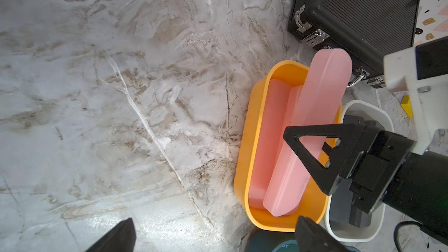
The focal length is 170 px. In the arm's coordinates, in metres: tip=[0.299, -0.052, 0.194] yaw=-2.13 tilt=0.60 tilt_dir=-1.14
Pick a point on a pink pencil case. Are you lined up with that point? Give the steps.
Pink pencil case: pixel (323, 100)
Going straight down, the gripper lands at: (175, 169)
Offset right in the image ≈ 0.160 m
Offset up in the image ≈ 0.088 m
Image right, in the arm's axes = (cos(yaw), sin(yaw)) = (cos(-2.13), sin(-2.13)) = (-0.531, -0.848)
Image up, in the arm's axes = (-sin(yaw), cos(yaw)) = (0.848, -0.531)
Move = offset right × image right + offset up × image up = 0.160 × (-0.531, -0.848) + 0.088 × (0.848, -0.531) = (-0.010, -0.182) m
Goal = tip + move = (0.299, -0.052) + (-0.010, -0.182) = (0.289, -0.234) m
Distance to move = √((-0.010)² + (-0.182)²) = 0.182 m
Lined up (within 0.02 m)? 0.182 ≥ 0.02, so no
